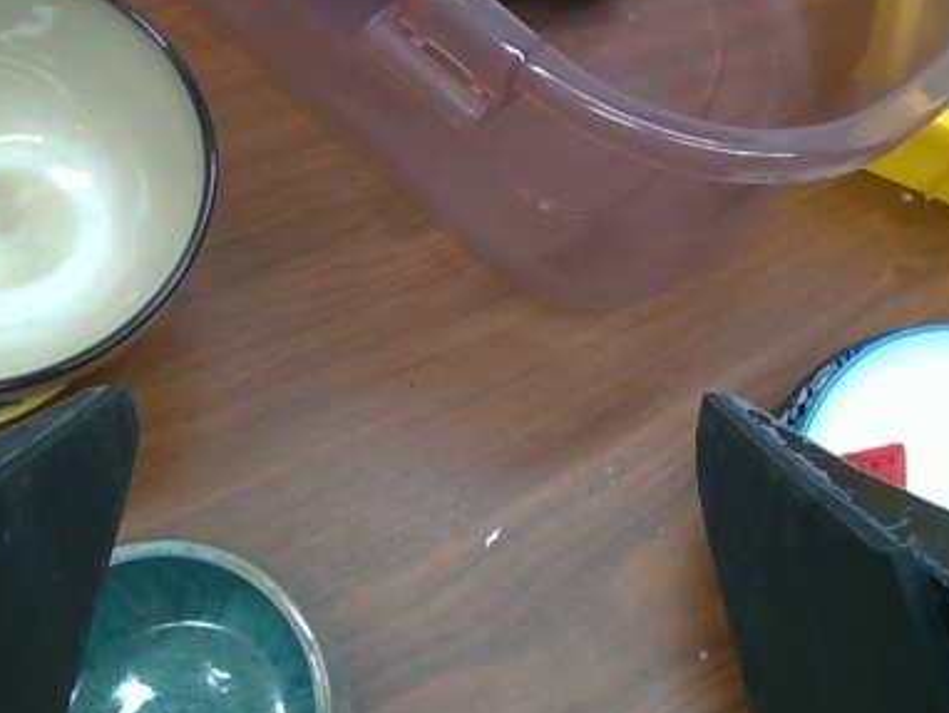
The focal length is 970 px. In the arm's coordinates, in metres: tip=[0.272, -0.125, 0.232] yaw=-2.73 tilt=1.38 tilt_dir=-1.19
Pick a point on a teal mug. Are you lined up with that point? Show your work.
Teal mug: pixel (190, 709)
Going straight down, the gripper lands at: (343, 648)
Offset right in the image ≈ -0.048 m
Offset up in the image ≈ -0.022 m
Image right, in the arm's axes = (cos(yaw), sin(yaw)) = (cos(-2.73), sin(-2.73)) = (-0.916, -0.400)
Image up, in the arm's axes = (-sin(yaw), cos(yaw)) = (0.400, -0.916)
Move = offset right · image right + offset up · image up = -0.048 · (-0.916, -0.400) + (-0.022) · (0.400, -0.916) = (0.035, 0.039) m
Goal = tip + move = (0.272, -0.125) + (0.035, 0.039) = (0.307, -0.086) m
Length of the move = √(0.035² + 0.039²) = 0.052 m
Lined up (within 0.02 m)? 0.052 ≥ 0.02, so no
